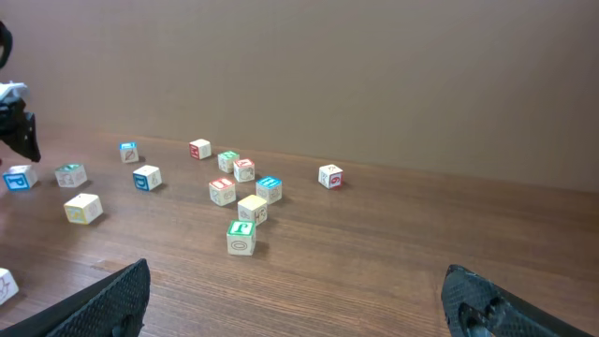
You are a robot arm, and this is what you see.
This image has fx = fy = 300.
**Work out how far the yellow-faced cube seen at (253, 205) is from the camera's viewpoint.**
approx. 41.5 cm

**In the photo, does the red-faced cube seen at (329, 172) appear to the left of the hand?**
no

**Which way should the end effector shift to line up with the yellow-faced cube seen at (253, 205), left or right?**
left

**Left/right offset of the small wooden cube seen at (84, 210) with respect to the end effector?**
left 28.5 cm

**Say the depth of the small wooden cube seen at (84, 210).**
approx. 40.2 cm

**With 20 cm more along my pointing direction, would I still be short of the red-faced cube seen at (329, 172)?**
yes

